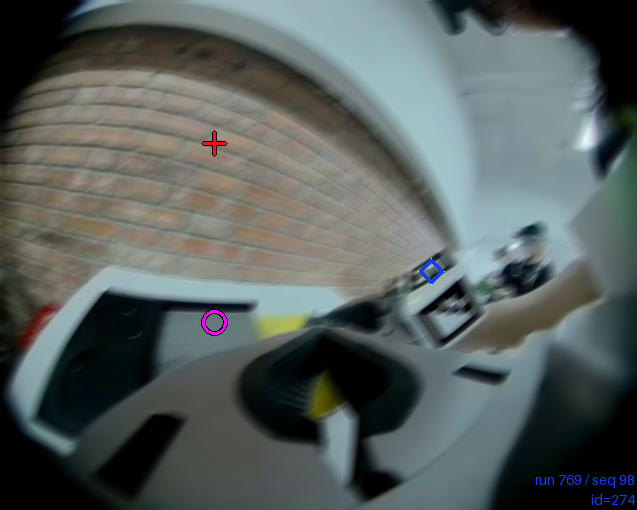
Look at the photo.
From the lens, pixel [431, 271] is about 5.2 inches away.
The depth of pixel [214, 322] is 7.3 inches.
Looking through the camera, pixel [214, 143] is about 10.9 inches away.
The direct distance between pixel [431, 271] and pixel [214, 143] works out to 19.5 inches.
